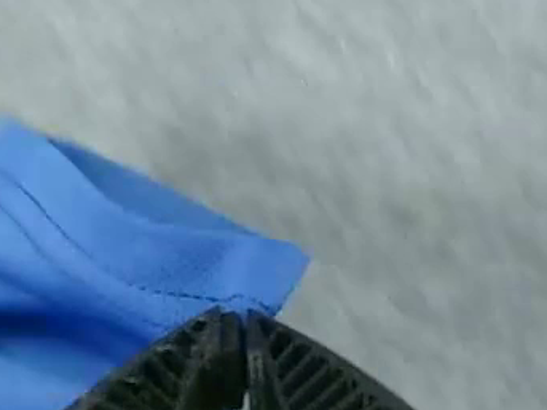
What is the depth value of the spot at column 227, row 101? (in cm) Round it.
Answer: 30 centimetres
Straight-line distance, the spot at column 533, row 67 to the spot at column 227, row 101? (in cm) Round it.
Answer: 14 centimetres
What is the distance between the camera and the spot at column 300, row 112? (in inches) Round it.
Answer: 12 inches
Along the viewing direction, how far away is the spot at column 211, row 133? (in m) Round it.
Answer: 0.29 metres
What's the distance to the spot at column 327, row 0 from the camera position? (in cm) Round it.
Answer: 31 centimetres
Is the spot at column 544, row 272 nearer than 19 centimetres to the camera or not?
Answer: no
